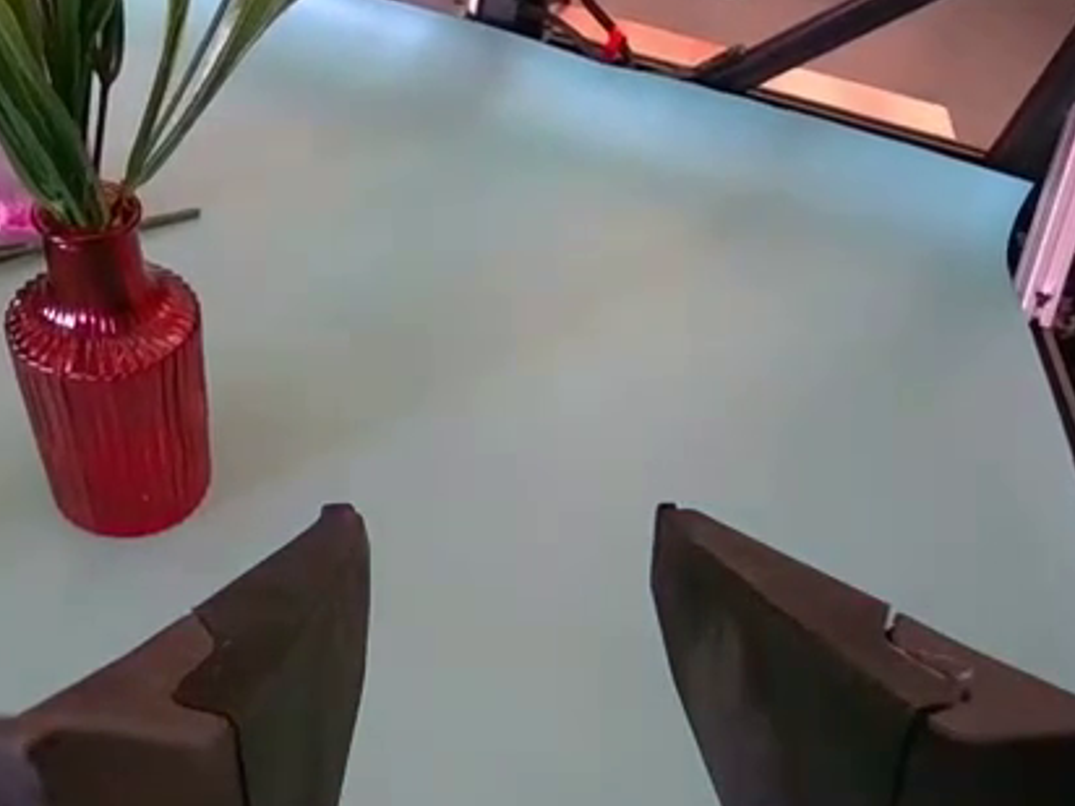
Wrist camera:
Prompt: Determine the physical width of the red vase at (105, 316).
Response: 5cm.

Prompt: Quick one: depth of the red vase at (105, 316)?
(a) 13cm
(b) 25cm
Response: (b)

